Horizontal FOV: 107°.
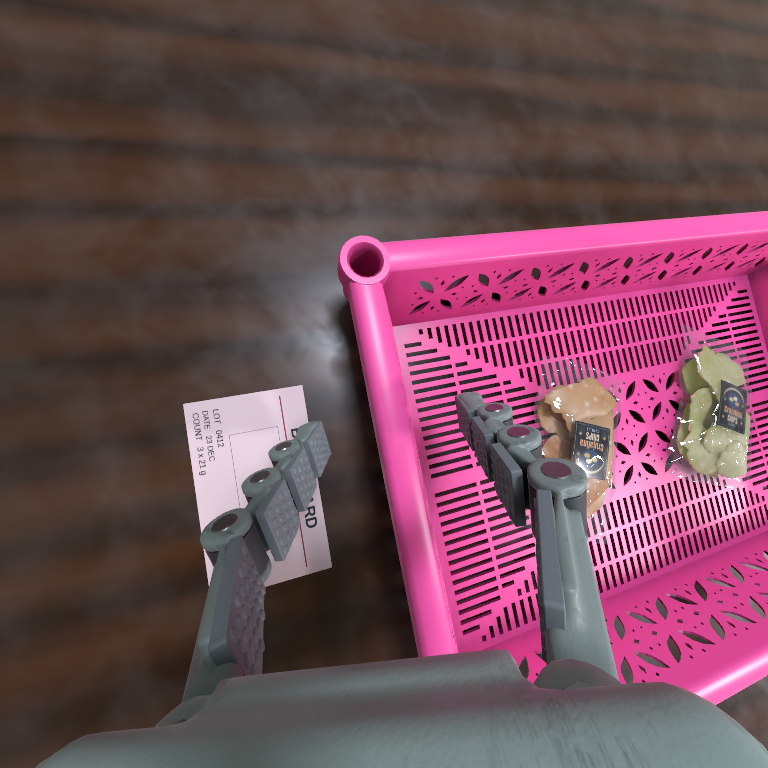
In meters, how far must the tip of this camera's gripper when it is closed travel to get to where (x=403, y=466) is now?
0.017

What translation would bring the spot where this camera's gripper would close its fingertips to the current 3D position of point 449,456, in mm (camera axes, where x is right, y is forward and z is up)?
(45, 62, -26)

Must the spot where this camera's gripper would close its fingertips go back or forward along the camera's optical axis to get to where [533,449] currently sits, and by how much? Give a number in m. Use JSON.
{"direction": "back", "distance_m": 0.048}

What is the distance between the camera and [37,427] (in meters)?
0.168

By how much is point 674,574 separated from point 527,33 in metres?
0.504

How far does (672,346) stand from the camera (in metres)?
0.261

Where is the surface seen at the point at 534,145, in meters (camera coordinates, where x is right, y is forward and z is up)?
(0.137, 0.256, 0.217)

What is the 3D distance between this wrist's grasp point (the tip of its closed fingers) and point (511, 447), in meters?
0.065

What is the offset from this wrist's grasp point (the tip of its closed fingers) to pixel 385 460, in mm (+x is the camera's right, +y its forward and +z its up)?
(-3, 1, -12)

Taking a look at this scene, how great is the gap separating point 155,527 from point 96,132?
26.2 centimetres

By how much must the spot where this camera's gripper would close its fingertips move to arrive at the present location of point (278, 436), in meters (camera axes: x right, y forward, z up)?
(-0.076, 0.046, -0.008)

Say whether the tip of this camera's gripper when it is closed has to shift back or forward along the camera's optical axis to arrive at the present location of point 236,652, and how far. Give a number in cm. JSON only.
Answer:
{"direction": "back", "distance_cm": 8.7}

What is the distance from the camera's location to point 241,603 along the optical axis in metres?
0.068

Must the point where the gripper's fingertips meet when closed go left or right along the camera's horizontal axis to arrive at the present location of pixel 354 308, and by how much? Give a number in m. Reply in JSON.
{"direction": "left", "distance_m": 0.019}

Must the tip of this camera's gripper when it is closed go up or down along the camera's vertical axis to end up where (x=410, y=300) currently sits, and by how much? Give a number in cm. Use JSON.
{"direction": "up", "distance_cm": 8.3}

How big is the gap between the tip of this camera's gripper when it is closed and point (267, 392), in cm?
9.9

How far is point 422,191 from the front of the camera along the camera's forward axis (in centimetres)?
23.0

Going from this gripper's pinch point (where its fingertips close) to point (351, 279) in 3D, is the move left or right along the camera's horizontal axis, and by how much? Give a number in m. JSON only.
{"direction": "left", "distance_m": 0.021}

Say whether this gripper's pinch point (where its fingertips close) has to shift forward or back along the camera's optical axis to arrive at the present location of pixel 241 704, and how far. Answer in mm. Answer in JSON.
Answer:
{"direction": "back", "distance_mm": 109}

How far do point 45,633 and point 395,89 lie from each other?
0.444 metres
